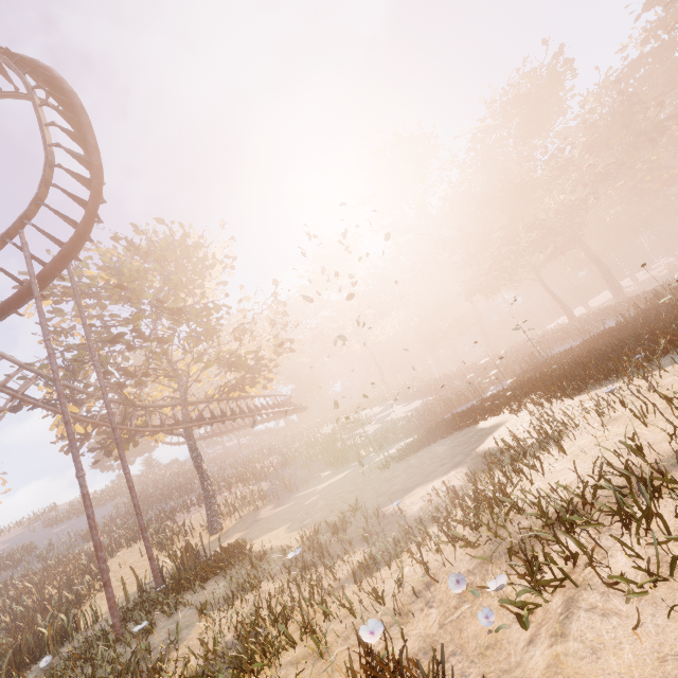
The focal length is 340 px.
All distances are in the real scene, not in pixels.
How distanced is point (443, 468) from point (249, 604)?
213 inches

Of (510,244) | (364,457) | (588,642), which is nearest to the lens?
(588,642)

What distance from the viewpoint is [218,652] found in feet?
17.1

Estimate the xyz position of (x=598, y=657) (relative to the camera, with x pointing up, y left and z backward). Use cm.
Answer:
(-226, -184, -240)

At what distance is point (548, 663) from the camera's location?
102 inches

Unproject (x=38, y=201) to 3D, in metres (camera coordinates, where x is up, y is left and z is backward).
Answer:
(4.44, 9.71, -10.96)

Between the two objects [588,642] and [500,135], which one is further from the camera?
[500,135]

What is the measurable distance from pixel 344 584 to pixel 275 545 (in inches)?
188

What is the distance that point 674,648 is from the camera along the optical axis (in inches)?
86.2

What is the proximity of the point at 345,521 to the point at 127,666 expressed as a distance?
4767 millimetres

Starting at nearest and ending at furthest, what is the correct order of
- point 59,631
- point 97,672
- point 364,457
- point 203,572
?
point 97,672 → point 203,572 → point 59,631 → point 364,457

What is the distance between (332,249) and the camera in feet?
178

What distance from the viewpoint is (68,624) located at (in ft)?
37.1

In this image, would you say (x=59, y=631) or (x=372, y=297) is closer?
(x=59, y=631)

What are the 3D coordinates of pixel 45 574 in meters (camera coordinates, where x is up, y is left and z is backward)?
(-17.24, 21.50, -24.80)

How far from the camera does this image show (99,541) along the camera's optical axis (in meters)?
8.04

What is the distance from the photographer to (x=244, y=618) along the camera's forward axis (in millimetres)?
5746

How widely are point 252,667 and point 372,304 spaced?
149 feet

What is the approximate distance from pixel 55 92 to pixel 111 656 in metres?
17.9

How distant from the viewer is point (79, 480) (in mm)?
8430

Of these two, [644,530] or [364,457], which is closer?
[644,530]

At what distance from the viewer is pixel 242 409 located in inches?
1044

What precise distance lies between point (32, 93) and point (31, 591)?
27929mm
